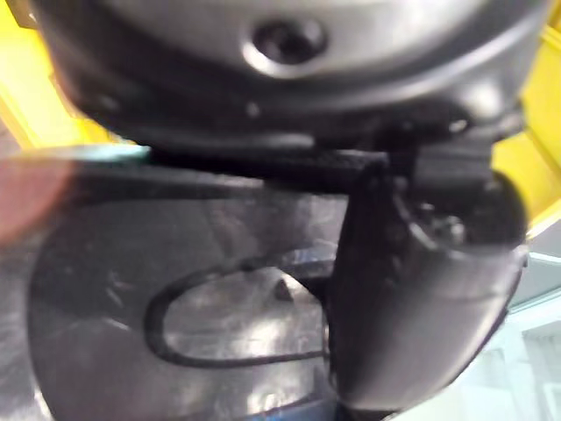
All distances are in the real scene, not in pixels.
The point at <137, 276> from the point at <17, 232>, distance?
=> 1.3 inches
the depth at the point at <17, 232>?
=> 2.8 inches
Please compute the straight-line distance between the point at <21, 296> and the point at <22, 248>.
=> 0.7 inches
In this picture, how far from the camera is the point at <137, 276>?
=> 3.4 inches
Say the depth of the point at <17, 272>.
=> 3.0 inches
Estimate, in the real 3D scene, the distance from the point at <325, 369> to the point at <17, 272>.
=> 4.1 inches
